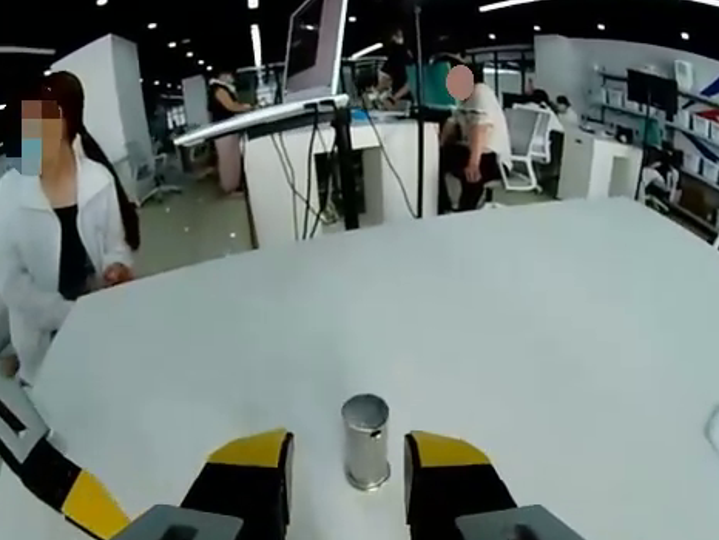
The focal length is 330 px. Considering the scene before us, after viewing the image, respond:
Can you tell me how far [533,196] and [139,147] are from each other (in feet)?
15.09

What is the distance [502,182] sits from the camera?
6.418ft

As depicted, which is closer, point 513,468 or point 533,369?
point 513,468

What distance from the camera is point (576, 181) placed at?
2.61 m

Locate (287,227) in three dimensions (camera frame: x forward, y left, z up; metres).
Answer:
(1.673, 0.371, 0.224)

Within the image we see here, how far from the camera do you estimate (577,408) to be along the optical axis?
0.18 m

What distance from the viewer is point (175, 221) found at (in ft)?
9.72

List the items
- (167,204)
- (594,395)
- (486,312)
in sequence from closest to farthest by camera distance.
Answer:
(594,395) < (486,312) < (167,204)

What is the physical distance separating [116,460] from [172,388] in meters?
0.08

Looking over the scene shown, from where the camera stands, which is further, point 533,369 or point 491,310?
point 491,310

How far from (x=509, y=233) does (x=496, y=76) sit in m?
5.63

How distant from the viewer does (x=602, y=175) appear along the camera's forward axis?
2487 mm

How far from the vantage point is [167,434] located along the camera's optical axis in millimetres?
173

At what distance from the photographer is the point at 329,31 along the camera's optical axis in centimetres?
42.7

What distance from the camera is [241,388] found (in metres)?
0.21

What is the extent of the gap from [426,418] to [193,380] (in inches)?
6.83

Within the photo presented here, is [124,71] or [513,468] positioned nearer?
[513,468]

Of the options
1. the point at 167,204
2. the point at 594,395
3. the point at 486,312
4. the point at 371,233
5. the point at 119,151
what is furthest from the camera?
the point at 167,204

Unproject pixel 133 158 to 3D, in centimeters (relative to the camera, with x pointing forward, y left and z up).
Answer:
(321.4, 278.5, 146.6)

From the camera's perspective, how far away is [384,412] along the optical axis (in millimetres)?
124

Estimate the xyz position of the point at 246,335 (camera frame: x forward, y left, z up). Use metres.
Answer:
(0.265, 0.097, -0.056)

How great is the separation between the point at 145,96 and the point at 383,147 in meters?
4.18

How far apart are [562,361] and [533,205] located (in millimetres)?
387
